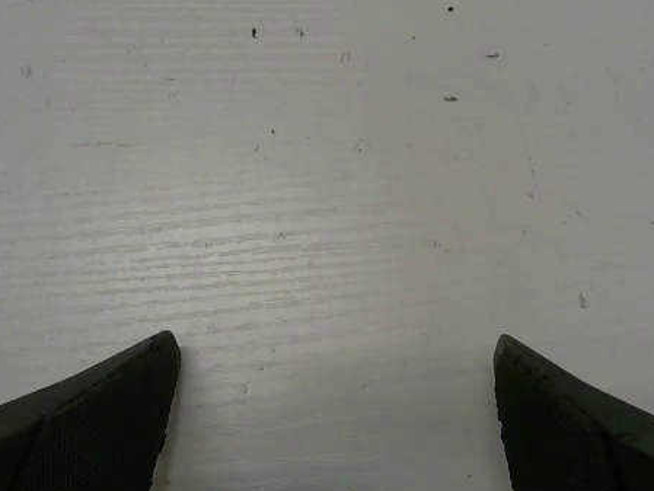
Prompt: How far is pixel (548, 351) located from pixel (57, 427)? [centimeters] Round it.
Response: 12 cm.

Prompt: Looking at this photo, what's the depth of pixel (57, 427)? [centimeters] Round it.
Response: 9 cm.

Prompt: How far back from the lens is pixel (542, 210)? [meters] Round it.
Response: 0.17 m.

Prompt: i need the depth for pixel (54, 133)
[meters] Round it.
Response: 0.17 m.

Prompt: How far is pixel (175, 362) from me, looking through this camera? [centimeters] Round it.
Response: 15 cm.

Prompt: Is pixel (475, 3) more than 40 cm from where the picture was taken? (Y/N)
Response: N.

